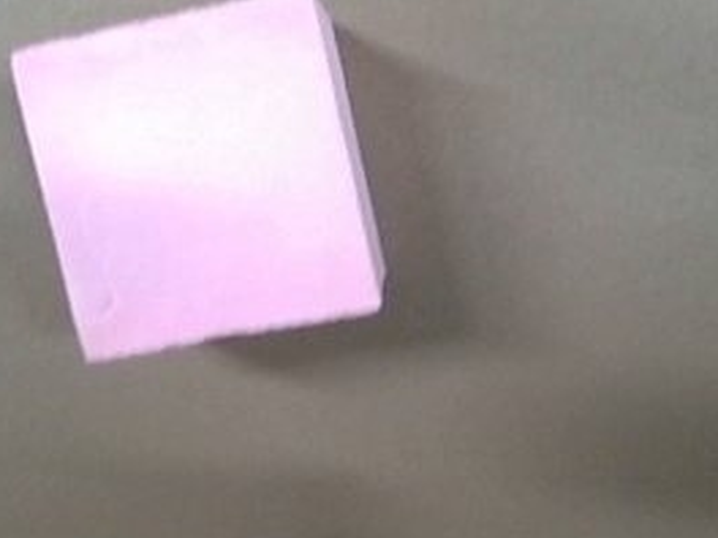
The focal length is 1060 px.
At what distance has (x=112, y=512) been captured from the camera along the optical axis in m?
0.270

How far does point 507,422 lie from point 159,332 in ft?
0.327

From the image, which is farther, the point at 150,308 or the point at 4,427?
the point at 4,427

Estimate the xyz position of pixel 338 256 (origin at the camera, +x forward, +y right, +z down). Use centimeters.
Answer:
(19.8, -0.4, -0.2)

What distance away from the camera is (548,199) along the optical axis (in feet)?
0.839

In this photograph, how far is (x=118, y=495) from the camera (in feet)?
0.885

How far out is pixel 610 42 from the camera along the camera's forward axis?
9.88 inches

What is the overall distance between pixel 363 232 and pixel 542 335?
0.079 metres

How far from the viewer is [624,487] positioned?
263 mm

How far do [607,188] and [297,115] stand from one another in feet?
0.305

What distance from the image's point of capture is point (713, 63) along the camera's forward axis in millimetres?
250

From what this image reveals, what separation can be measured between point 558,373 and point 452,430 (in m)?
0.030

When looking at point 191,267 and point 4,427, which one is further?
point 4,427

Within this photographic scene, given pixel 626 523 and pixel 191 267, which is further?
pixel 626 523

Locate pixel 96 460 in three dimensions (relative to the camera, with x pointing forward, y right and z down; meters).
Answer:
(0.269, -0.067, 0.049)

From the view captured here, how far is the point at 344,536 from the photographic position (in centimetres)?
26.8

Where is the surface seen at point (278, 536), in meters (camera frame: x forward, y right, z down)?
(0.269, -0.021, 0.068)

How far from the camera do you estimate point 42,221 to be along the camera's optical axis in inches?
10.32

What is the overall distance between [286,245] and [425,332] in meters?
0.072

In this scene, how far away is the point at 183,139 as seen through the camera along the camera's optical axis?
0.197 meters

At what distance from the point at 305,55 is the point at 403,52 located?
6.3cm
